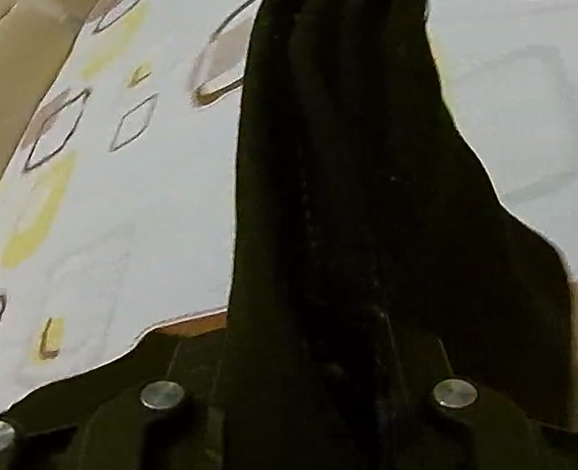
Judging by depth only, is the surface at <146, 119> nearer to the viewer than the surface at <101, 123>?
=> Yes
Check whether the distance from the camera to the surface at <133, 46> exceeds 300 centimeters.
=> No
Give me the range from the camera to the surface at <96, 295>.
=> 70.0 centimeters
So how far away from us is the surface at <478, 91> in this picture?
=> 43.8 centimeters
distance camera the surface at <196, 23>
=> 101.5 centimeters
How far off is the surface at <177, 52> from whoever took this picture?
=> 98.9 centimeters
